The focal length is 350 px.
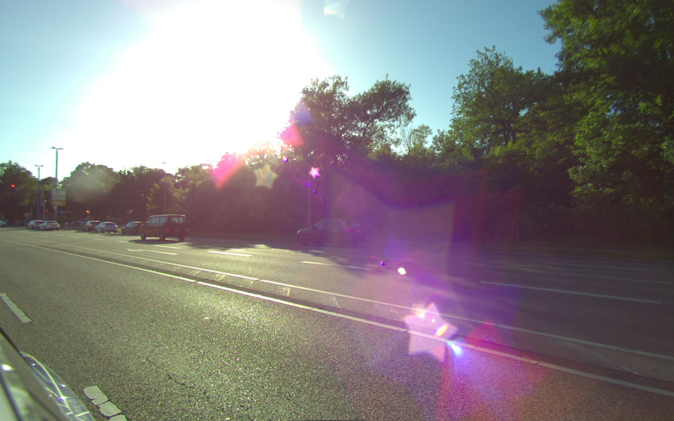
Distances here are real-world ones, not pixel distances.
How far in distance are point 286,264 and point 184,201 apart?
177ft

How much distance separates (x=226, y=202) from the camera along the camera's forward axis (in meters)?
47.5

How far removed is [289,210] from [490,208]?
19.1 meters

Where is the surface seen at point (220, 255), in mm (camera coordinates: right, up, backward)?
(-4694, -1892, -14742)

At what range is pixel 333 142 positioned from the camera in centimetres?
3247

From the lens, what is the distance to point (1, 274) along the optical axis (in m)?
9.71

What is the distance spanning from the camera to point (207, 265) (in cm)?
1137

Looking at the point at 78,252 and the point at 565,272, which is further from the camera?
the point at 78,252

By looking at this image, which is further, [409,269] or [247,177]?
[247,177]

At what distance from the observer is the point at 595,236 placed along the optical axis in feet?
63.9

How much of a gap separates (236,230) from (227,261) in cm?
3017

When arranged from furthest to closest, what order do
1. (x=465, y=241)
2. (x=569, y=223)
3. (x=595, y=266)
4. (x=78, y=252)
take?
1. (x=465, y=241)
2. (x=569, y=223)
3. (x=78, y=252)
4. (x=595, y=266)

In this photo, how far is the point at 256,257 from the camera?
44.7ft

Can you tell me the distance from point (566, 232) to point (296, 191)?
75.2ft

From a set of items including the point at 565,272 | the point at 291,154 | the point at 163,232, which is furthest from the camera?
the point at 291,154

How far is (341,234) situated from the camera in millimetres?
19943

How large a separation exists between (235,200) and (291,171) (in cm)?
1100

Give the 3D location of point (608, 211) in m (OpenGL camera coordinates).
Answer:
(14.56, -0.09, -18.44)

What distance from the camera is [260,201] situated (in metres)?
36.3

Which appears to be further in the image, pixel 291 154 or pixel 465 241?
pixel 291 154

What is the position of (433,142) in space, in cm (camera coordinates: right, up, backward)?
(1489, 957, -5149)

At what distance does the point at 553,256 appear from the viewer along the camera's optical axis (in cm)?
1551

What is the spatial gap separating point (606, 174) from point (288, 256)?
59.1 ft
